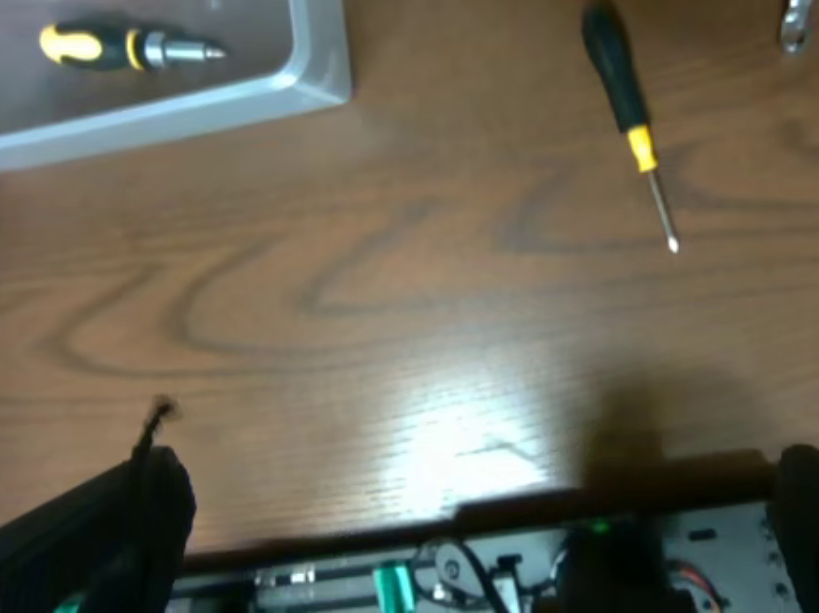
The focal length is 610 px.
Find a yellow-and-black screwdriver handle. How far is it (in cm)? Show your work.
Location: (100, 47)
Edges: (95, 23), (95, 70)
Size in pixels = 70 - 23 = 47 px
True size ~ 3.0 cm
Distance = focal length * true size / size in pixels = 610 * 3.0 / 47 = 38.9 cm
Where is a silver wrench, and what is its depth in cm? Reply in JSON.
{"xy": [795, 21], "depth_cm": 33.9}
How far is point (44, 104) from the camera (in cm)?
41.5
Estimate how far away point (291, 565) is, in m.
0.40
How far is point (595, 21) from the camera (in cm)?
35.3
